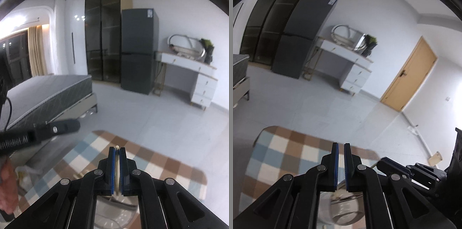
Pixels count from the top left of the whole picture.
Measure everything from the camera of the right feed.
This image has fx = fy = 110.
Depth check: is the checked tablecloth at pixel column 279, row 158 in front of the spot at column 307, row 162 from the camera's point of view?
Yes
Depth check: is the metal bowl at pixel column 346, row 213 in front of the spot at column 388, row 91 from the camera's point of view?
Yes
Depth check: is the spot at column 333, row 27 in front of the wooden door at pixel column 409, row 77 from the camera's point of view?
Yes
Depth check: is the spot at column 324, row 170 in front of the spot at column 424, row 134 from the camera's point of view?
Yes
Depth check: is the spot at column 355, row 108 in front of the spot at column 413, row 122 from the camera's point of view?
Yes
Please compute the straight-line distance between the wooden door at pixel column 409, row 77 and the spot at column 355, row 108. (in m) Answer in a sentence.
The estimated distance from the spot at column 355, row 108 to the wooden door at pixel column 409, row 77 is 1.81 m.
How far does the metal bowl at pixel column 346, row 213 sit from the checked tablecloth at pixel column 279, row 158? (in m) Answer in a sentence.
The checked tablecloth at pixel column 279, row 158 and the metal bowl at pixel column 346, row 213 sit about 0.27 m from each other.
